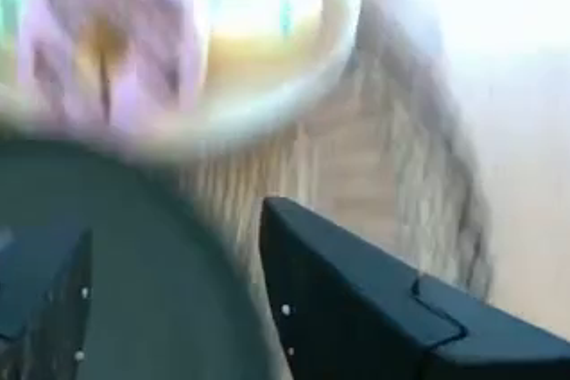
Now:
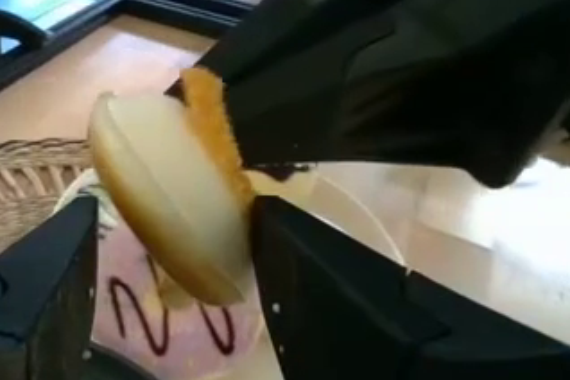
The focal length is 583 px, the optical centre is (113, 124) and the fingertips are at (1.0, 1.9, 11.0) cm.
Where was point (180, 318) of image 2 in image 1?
[121, 71]
